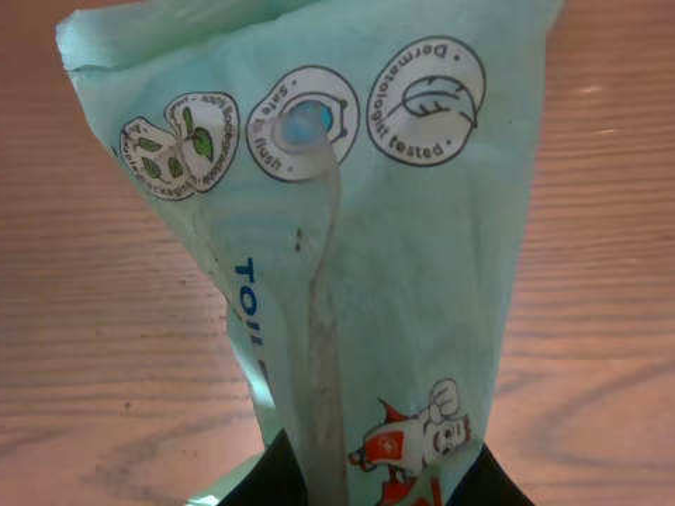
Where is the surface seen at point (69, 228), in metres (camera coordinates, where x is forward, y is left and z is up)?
(0.172, 0.097, 0.009)

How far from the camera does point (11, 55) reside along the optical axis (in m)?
0.149

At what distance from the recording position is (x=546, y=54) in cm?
15.2

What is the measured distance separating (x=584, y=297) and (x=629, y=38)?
10.3cm

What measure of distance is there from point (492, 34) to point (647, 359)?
6.65 inches

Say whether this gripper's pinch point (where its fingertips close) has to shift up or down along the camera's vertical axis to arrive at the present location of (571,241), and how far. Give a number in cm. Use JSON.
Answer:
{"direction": "up", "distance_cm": 3.9}

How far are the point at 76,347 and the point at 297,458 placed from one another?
0.162 meters

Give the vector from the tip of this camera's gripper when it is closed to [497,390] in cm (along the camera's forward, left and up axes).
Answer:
(11.6, -7.0, -3.1)

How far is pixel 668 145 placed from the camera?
0.545 ft

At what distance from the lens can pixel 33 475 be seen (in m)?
0.221

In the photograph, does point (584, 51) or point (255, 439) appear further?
point (255, 439)

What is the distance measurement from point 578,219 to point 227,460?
19.3 cm

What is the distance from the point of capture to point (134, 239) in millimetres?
175

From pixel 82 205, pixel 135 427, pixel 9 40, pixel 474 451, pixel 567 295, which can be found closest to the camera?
pixel 474 451

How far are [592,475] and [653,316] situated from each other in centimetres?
10.1

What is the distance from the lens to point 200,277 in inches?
7.18

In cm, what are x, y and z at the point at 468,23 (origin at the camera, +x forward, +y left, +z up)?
(14.1, -4.2, 7.3)

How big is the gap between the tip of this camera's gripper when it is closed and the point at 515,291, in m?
0.119

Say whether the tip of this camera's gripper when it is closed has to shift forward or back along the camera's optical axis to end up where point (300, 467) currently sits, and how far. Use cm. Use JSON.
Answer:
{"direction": "back", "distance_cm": 3.0}

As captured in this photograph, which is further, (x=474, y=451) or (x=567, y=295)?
(x=567, y=295)

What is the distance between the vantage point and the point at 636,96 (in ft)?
0.520

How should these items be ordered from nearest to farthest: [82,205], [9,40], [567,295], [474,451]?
[474,451]
[9,40]
[82,205]
[567,295]

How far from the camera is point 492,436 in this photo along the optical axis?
22.4 cm

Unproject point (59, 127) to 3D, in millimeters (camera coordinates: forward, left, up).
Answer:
(158, 92, 42)

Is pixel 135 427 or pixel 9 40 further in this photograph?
pixel 135 427

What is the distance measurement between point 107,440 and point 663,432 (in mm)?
277

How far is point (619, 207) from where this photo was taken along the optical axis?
17.6 cm
